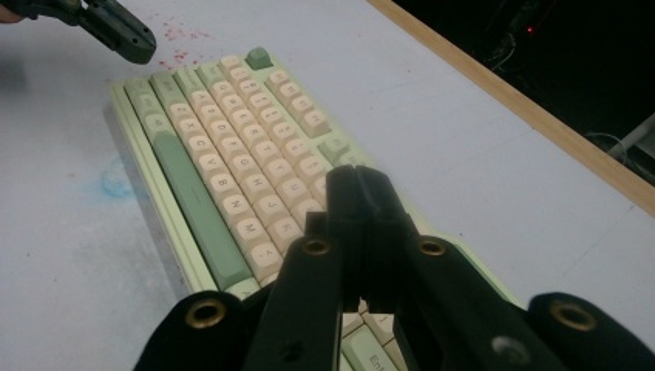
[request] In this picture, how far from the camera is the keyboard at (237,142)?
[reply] about 23.2 cm
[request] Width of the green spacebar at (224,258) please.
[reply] about 1.7 cm
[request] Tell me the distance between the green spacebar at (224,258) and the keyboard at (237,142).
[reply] about 8.7 cm
